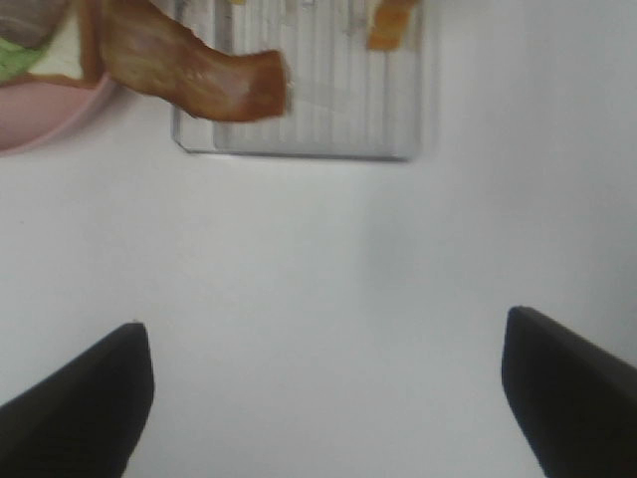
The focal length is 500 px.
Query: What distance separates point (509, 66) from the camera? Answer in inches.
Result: 11.9 inches
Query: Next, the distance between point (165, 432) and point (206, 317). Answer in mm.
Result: 78 millimeters
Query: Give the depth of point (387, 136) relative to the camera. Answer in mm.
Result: 308 millimeters
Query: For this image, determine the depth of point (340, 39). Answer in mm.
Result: 310 millimeters
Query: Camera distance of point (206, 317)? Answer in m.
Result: 0.318 meters
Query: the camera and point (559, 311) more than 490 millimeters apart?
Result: no
